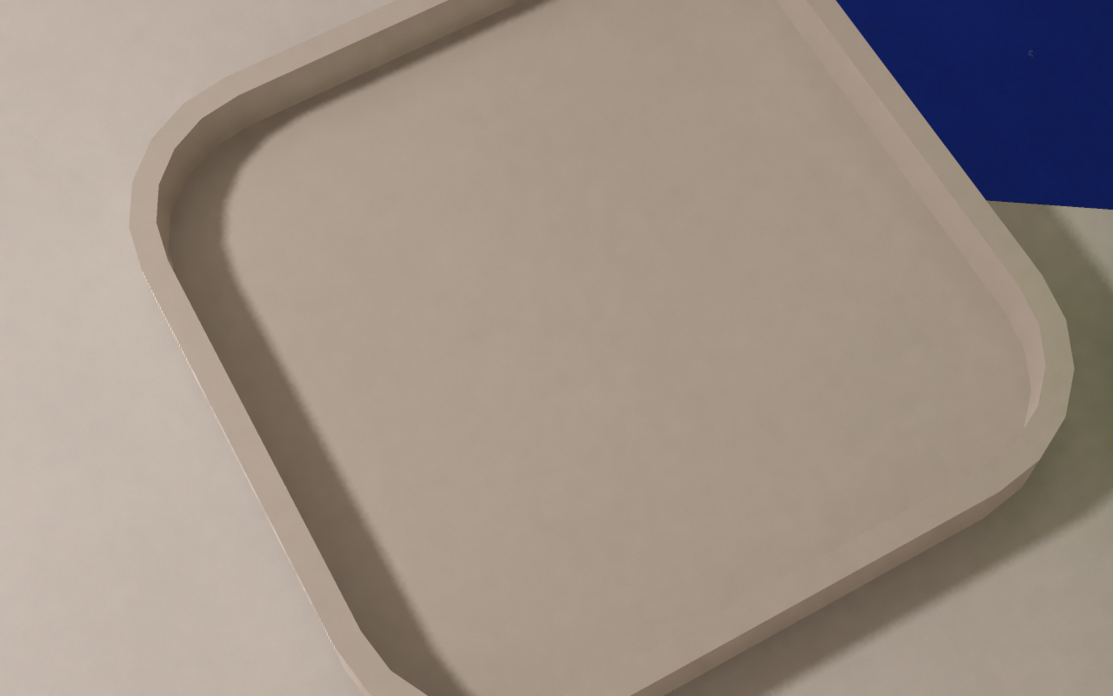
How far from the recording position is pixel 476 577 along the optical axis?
1.243 ft

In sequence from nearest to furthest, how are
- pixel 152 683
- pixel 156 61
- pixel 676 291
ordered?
pixel 152 683 → pixel 676 291 → pixel 156 61

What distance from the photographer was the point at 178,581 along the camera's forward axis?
38.2 cm

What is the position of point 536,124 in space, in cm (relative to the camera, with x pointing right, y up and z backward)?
(-0.5, 5.3, -42.6)

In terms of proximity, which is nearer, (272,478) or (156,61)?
(272,478)

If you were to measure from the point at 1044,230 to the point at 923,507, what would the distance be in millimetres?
84

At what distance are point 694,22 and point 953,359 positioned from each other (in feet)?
0.345

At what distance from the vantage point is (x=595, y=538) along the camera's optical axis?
0.382 meters

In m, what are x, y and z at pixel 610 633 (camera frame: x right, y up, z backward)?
(0.011, -0.059, -0.374)

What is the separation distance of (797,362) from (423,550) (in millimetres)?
92

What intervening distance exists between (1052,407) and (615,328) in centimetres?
9.6

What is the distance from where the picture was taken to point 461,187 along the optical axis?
0.419 meters

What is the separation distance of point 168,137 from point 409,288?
2.55 inches

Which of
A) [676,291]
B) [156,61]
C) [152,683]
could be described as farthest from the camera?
[156,61]

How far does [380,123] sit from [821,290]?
0.110m

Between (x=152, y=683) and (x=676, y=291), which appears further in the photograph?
(x=676, y=291)

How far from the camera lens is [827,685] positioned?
1.221 ft

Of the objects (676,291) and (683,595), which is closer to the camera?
(683,595)

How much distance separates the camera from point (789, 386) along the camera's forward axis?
39.7 centimetres

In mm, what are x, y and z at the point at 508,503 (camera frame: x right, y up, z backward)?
(-10, -33, -386)

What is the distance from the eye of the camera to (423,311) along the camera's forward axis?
0.405 metres

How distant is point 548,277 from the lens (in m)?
0.409

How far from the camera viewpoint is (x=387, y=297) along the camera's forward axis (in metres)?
0.407
